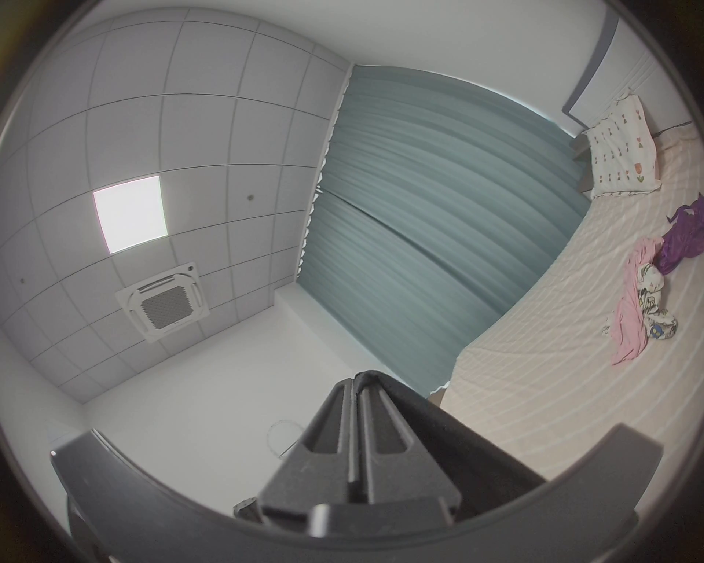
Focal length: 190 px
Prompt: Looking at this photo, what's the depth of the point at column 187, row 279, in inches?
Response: ~68.0 inches.

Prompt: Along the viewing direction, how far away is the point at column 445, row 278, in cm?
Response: ~177.0 centimeters.

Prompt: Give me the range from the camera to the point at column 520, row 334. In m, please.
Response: ~0.857 meters.

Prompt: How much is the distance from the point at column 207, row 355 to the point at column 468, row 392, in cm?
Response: ~317.7 centimeters.

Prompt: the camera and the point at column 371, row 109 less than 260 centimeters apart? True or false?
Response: True.

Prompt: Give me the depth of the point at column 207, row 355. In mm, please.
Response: ~2294 millimeters.

